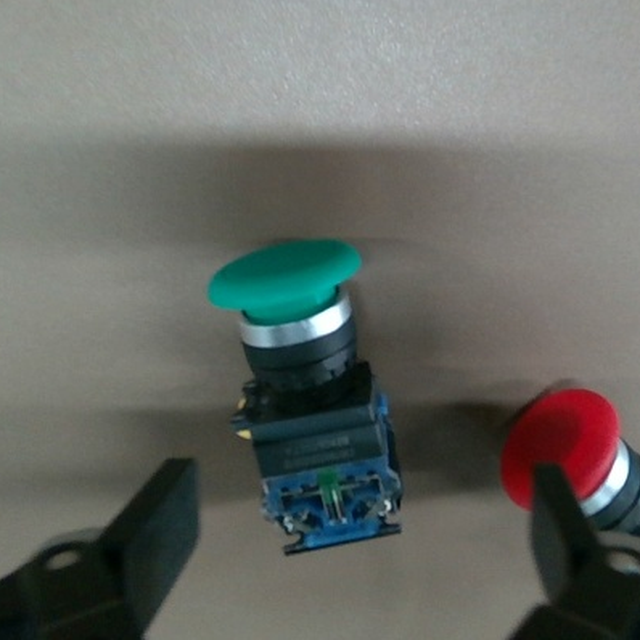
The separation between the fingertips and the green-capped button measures 5.8 centimeters.
